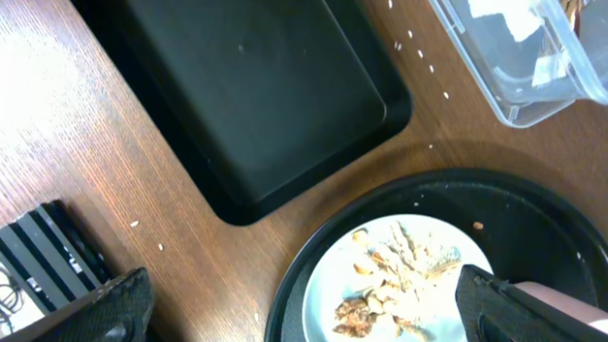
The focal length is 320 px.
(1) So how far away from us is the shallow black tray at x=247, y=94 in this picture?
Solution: 11.3 in
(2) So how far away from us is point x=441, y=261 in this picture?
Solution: 11.8 in
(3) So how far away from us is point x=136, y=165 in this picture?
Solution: 11.4 in
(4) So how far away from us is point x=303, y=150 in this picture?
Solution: 11.6 in
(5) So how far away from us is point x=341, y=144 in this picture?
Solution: 11.6 in
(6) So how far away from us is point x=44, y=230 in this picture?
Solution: 10.9 in
